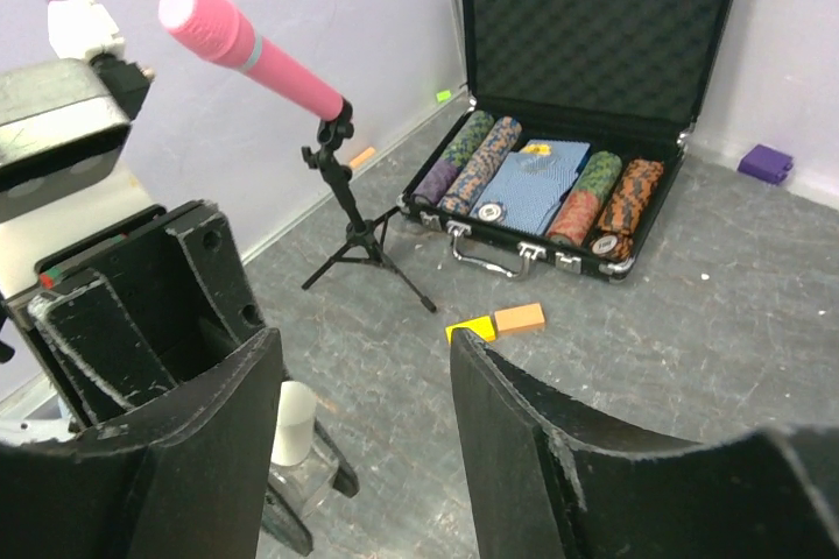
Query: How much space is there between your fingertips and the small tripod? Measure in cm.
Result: About 40.1 centimetres
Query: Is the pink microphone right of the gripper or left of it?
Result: Left
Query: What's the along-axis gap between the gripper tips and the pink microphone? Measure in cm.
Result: About 27.1 centimetres
